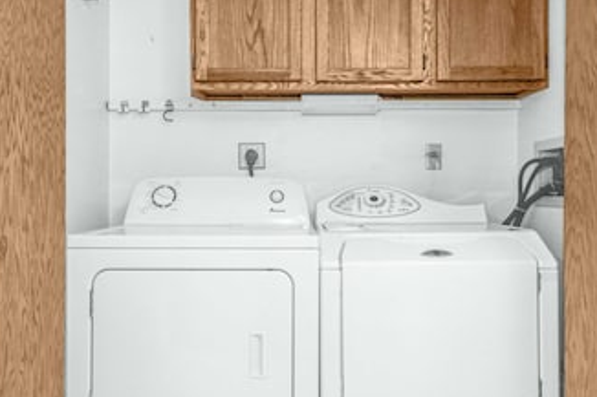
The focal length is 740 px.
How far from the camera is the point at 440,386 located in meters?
2.10

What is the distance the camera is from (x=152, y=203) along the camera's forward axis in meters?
2.71

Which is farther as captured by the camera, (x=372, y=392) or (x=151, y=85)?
(x=151, y=85)

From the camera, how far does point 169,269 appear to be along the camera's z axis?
2140 mm

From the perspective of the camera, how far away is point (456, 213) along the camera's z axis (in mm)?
2747

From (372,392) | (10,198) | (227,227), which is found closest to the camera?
(10,198)

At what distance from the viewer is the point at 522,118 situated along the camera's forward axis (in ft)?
9.54

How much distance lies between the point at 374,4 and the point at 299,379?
1337 millimetres

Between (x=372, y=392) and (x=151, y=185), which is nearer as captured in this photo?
(x=372, y=392)

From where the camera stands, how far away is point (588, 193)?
1723mm

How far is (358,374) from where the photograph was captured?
83.3 inches

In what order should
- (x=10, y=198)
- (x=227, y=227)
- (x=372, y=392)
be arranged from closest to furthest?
(x=10, y=198), (x=372, y=392), (x=227, y=227)

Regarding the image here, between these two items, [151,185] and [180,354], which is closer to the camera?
[180,354]

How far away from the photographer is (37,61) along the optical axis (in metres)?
1.67

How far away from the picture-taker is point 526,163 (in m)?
2.74

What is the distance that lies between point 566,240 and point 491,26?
3.44 feet

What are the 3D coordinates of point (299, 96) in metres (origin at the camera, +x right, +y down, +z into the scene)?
(0.00, -0.38, 2.76)

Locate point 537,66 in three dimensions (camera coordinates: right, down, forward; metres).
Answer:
(0.85, -0.47, 2.62)

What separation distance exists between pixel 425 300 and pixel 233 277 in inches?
21.9

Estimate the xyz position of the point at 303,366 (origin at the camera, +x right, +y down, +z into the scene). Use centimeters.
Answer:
(1, 49, 213)

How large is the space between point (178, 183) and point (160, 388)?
0.87 meters

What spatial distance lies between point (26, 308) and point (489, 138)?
1.97 metres

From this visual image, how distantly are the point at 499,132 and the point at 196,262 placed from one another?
1434 mm
